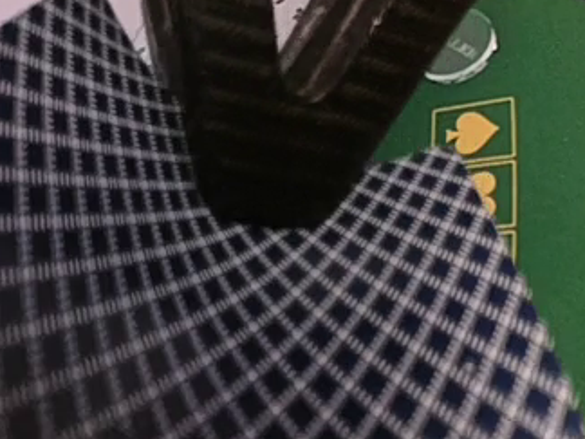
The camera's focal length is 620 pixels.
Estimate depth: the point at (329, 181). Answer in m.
0.073 m

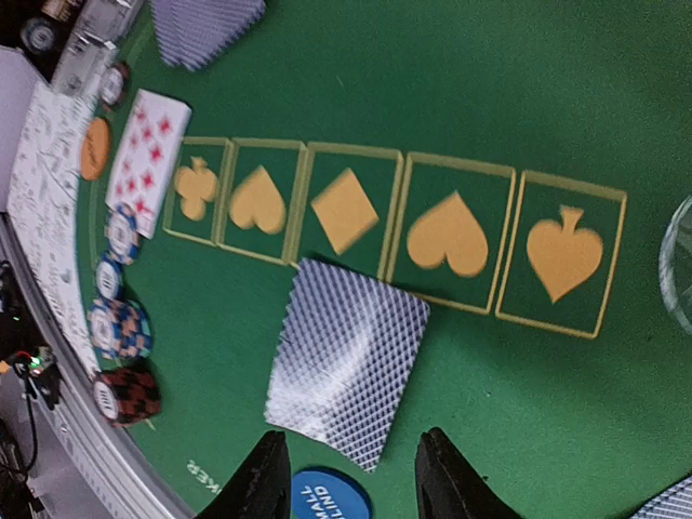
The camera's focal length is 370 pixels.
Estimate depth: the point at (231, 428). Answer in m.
0.189 m

